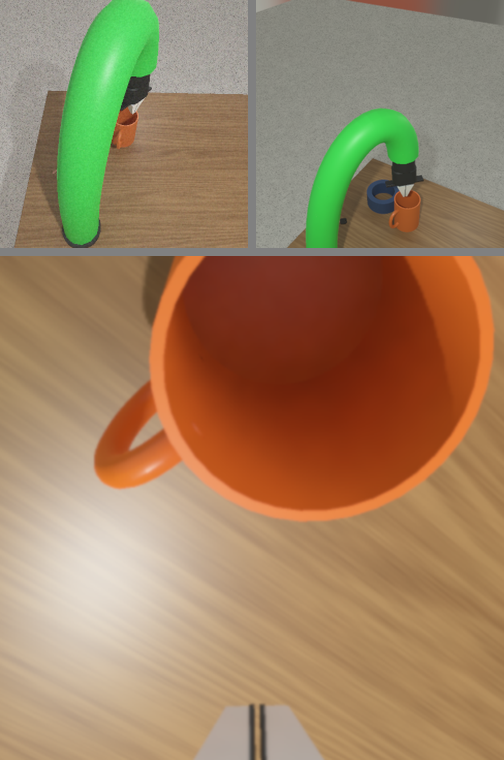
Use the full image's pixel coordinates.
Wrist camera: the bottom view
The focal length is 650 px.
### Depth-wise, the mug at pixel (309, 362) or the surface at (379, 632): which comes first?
The mug at pixel (309, 362), I think.

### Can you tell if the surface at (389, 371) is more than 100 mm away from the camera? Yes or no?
Yes

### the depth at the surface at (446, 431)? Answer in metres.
About 0.162 m from the camera.

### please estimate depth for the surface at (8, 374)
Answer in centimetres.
I'd estimate 25.2 cm.

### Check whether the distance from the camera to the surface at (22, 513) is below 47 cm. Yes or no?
Yes

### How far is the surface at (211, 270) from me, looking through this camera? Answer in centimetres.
23.4 cm.

